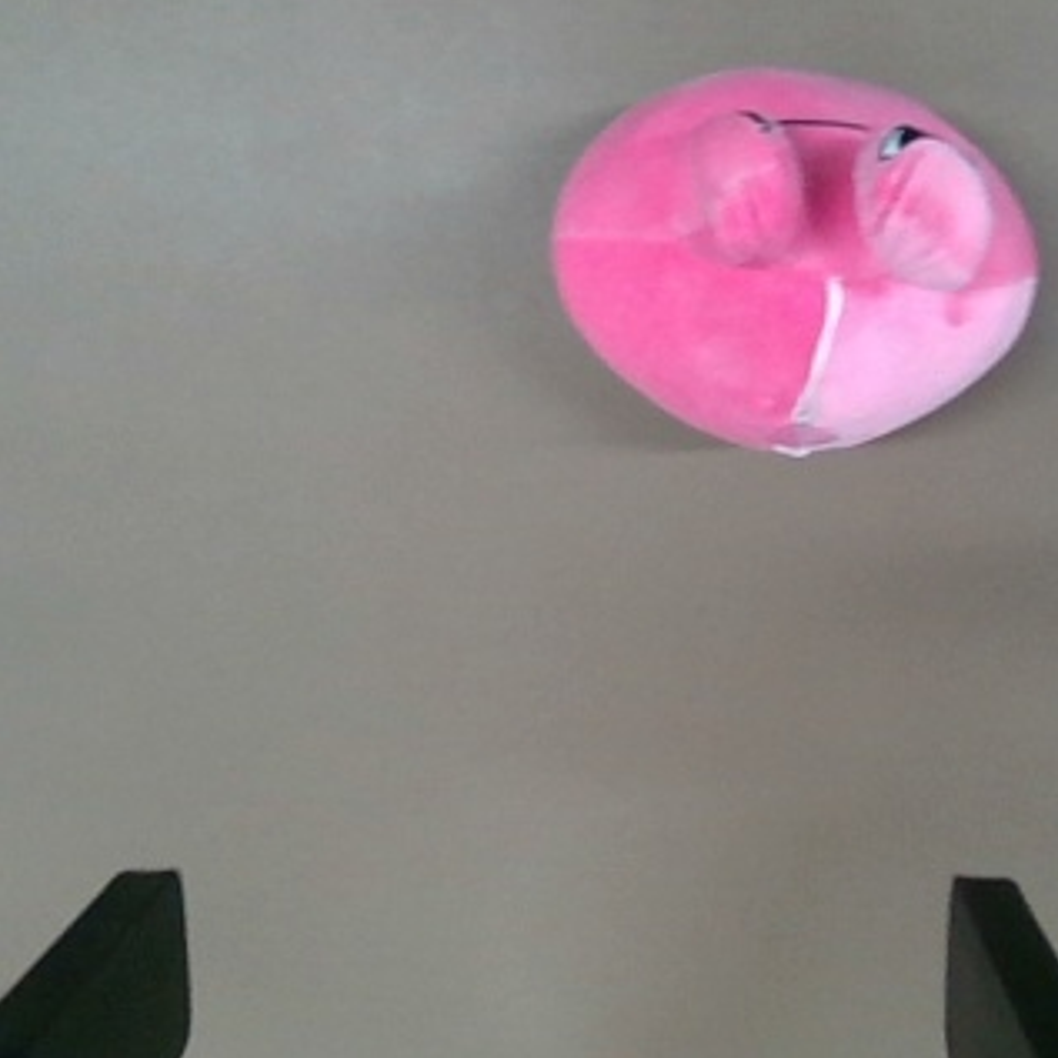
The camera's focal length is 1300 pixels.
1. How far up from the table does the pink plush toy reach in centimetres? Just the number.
14.2
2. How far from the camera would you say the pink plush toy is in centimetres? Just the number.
46.0
